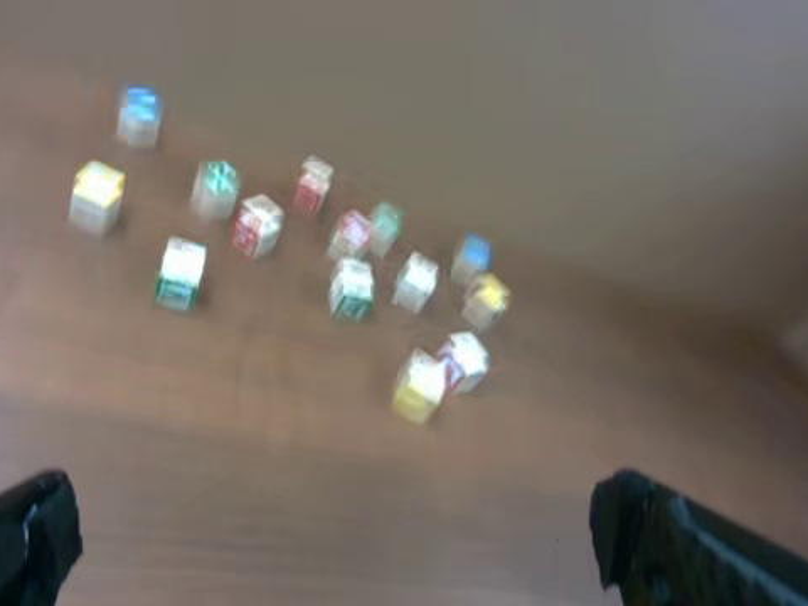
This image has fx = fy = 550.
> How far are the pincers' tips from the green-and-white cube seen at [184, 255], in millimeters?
356 mm
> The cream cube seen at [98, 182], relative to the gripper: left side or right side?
left
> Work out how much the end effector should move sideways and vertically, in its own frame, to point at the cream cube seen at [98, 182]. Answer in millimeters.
198 mm to the left and 32 mm down
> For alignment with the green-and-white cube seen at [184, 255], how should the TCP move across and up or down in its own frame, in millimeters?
123 mm to the left and 79 mm down
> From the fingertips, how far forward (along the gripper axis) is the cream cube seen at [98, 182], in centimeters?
36.6 cm
